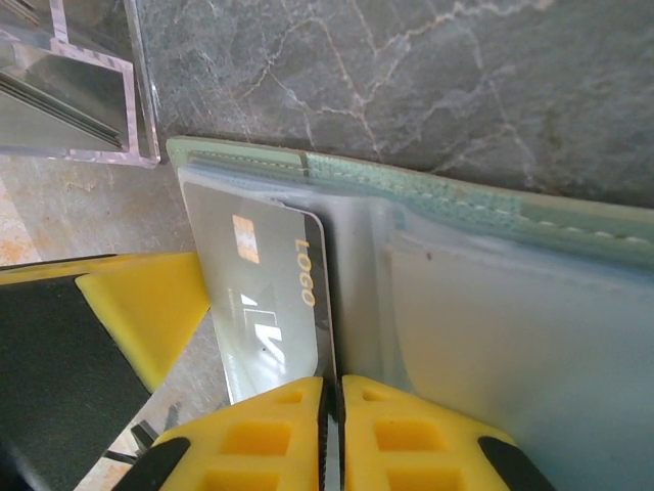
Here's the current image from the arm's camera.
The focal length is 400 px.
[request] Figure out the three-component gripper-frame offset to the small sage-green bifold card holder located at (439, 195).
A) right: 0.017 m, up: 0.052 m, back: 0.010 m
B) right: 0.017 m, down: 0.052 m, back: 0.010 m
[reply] A
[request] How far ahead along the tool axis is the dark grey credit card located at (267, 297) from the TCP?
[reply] 0.014 m
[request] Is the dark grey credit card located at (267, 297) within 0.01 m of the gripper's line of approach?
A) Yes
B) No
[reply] B
